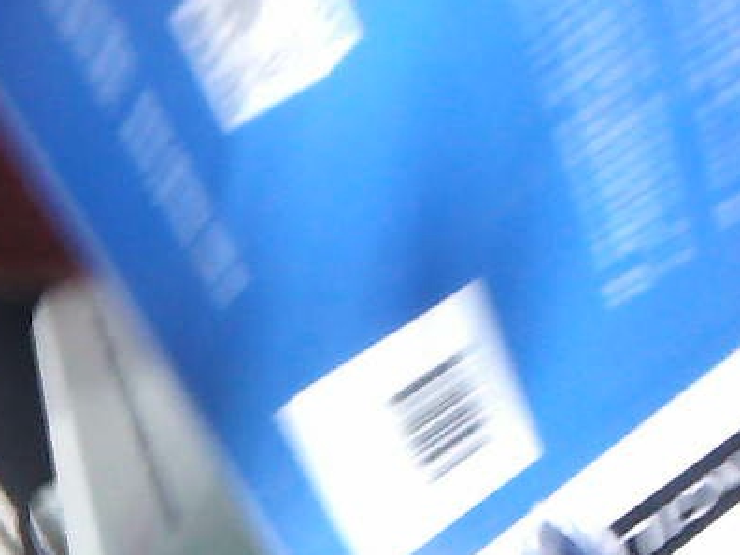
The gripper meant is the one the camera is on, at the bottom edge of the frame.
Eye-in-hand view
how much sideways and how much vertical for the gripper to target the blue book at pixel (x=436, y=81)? right by 1.3 inches, then up by 1.1 inches
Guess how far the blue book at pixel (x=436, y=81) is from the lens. 5.6 inches
